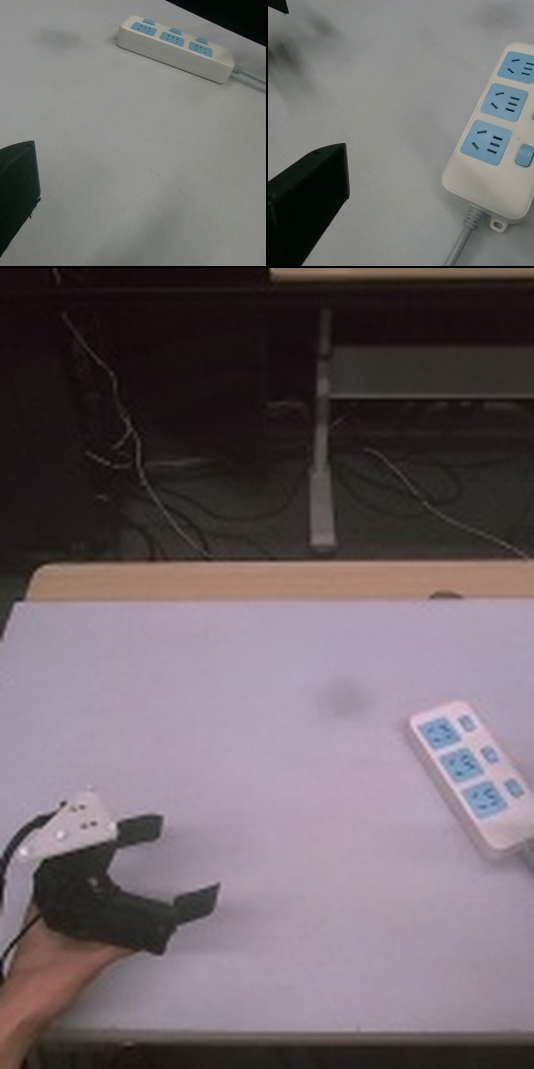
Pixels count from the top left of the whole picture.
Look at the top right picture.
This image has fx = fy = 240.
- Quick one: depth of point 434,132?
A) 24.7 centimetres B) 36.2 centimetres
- A)
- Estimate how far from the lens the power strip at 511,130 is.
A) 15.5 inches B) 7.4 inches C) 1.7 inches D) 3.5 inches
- B)
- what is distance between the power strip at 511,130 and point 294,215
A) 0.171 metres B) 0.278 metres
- A)
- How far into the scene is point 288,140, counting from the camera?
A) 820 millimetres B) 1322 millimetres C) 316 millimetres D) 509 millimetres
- C)
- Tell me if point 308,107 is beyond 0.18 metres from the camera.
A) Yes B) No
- A)
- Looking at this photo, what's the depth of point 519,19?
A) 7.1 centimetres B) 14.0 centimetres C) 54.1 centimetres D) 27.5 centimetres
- D)
